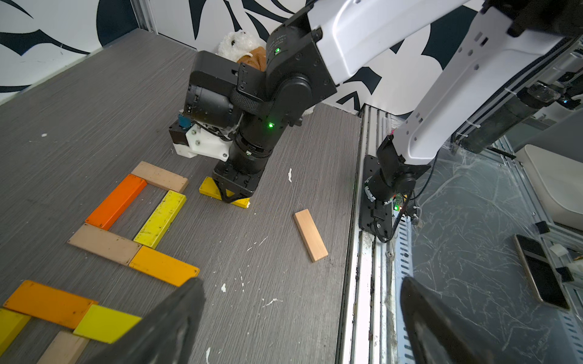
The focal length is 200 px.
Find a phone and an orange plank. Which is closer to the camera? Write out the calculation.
Phone: at (533, 263), depth ≈ 47.1 cm
Orange plank: at (114, 205), depth ≈ 32.8 cm
Compare the depths: 32.8 < 47.1
Answer: orange plank
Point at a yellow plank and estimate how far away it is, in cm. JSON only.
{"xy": [156, 225], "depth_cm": 32.7}
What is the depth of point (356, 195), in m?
0.467
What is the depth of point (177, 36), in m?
0.673
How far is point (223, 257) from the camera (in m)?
0.338
